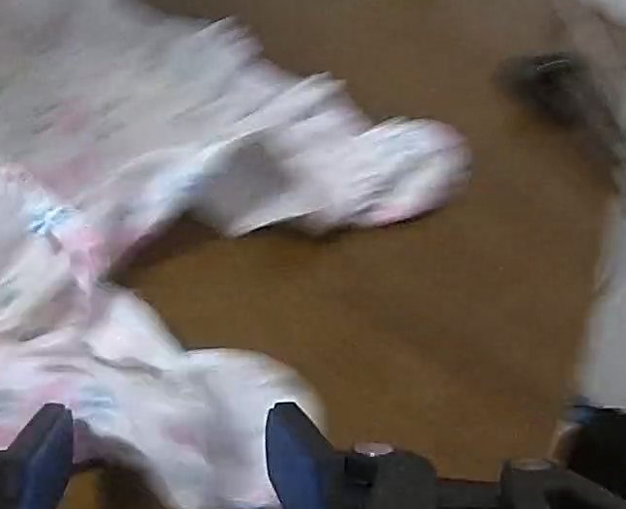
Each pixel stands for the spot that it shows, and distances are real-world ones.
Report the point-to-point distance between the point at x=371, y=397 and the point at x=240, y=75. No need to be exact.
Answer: roughly 16 cm
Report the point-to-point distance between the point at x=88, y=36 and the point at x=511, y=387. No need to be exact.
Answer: roughly 24 cm
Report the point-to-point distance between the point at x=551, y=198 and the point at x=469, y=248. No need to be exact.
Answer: roughly 8 cm
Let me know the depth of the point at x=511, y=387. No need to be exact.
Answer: roughly 26 cm
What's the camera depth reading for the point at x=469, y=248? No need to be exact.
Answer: roughly 30 cm
